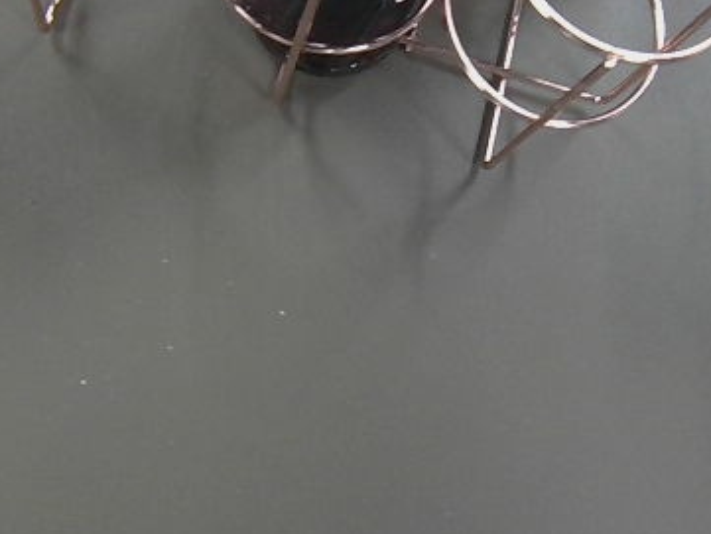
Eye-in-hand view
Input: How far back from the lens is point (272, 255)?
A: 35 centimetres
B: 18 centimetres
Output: A: 35 centimetres
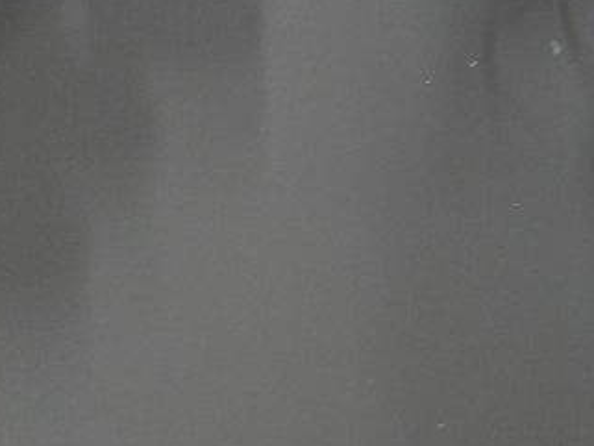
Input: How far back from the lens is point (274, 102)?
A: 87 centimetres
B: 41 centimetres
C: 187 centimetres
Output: B: 41 centimetres
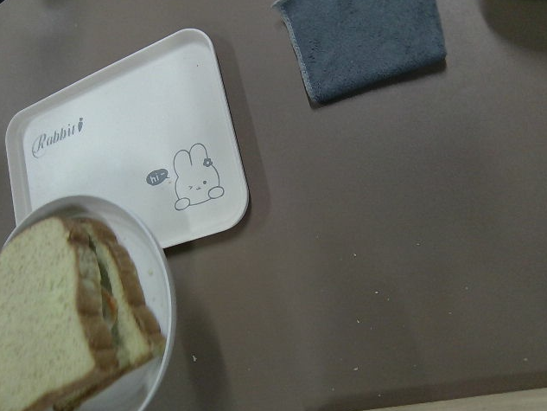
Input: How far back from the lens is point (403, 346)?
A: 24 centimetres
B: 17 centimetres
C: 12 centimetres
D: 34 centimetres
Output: D: 34 centimetres
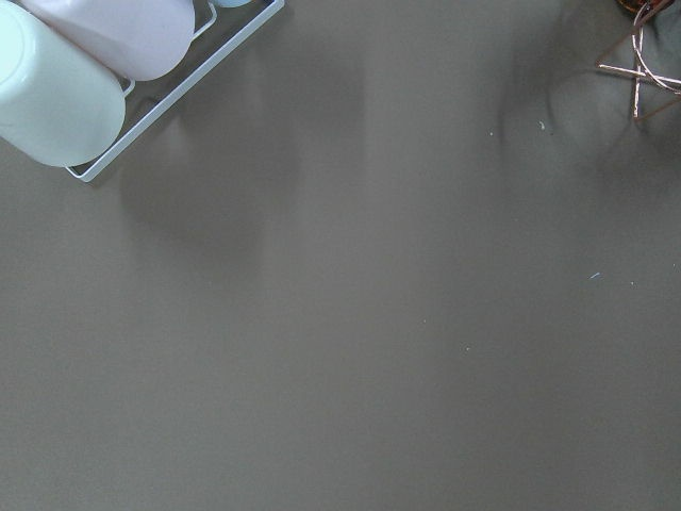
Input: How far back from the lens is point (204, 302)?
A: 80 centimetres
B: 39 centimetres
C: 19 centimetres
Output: B: 39 centimetres
